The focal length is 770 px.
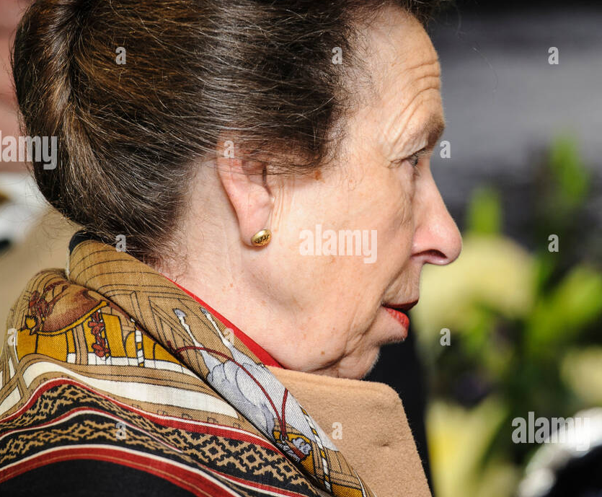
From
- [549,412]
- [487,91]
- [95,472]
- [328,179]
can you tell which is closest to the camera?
[95,472]

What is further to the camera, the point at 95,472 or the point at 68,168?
the point at 68,168

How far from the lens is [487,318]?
283 centimetres

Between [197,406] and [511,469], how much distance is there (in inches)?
85.4

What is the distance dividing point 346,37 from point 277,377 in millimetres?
469

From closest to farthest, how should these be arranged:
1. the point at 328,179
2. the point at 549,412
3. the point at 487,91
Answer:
the point at 328,179
the point at 549,412
the point at 487,91

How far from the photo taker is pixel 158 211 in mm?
1050

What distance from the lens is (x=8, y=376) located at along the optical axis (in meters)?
1.00

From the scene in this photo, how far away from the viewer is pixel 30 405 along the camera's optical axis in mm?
918

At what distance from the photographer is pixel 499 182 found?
10.9ft

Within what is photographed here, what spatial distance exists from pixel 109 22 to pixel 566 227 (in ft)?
7.75

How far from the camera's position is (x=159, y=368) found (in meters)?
0.95

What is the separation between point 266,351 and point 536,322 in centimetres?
200

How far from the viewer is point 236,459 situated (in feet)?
2.99

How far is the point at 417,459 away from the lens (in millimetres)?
1155

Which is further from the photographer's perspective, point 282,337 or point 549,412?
point 549,412

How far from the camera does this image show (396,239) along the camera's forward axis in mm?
1100

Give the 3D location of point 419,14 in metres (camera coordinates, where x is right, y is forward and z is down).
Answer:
(0.18, 1.17, -0.35)

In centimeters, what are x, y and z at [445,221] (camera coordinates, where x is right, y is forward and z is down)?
(22, 117, -4)

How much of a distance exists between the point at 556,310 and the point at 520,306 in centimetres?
13

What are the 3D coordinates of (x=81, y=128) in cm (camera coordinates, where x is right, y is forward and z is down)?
(-30, 108, -16)

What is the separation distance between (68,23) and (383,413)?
72 cm

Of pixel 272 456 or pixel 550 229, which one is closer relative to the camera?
pixel 272 456
